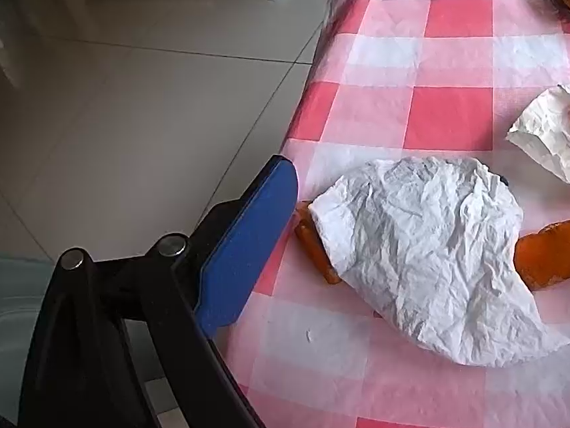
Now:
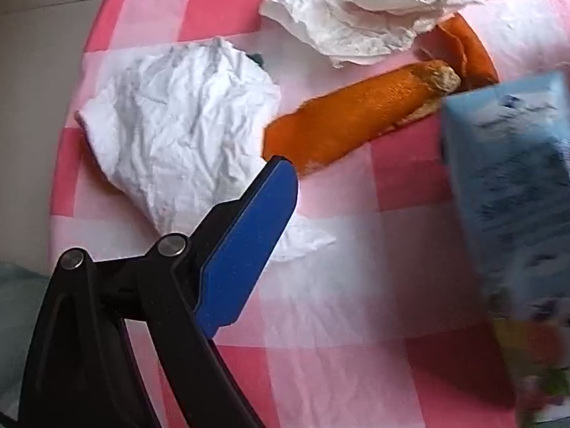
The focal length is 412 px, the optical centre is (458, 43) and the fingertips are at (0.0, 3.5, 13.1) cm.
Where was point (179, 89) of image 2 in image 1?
[433, 203]
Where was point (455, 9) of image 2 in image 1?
out of view
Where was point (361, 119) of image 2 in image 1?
out of view
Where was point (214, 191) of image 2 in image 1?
[469, 300]
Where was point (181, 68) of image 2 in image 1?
[432, 183]
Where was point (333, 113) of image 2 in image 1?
out of view
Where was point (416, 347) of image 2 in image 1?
out of view
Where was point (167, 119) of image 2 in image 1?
[423, 231]
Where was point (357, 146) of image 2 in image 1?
out of view
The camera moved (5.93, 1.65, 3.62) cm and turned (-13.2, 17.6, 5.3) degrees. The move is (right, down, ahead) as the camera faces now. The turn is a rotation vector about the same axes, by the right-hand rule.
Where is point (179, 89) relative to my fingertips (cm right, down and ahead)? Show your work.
In image 1: (433, 203)
Lens distortion: too large to triangulate
Depth by eye ≈ 15.1 cm
Right of the camera ≈ -12.4 cm
Down from the camera ≈ 2.0 cm
From the fingertips = (right, down, depth) - fingertips = (-12.4, 2.0, 15.1) - (0.0, 3.5, 13.1) = (-12.4, -1.5, 2.0) cm
Between the fingers? no
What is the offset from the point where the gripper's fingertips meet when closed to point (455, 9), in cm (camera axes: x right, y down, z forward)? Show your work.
In image 1: out of view, so can't triangulate
Depth by eye ≈ 20.3 cm
Right of the camera = (x - centre x) · depth / focal length = (455 - 458) · 20.3 / 412 = -0.1 cm
Down from the camera = (y - centre y) · depth / focal length = (9 - 43) · 20.3 / 412 = -1.7 cm
From the fingertips = (right, down, depth) - fingertips = (-0.1, -1.7, 20.3) - (0.0, 3.5, 13.1) = (-0.1, -5.2, 7.2) cm
Between the fingers? no
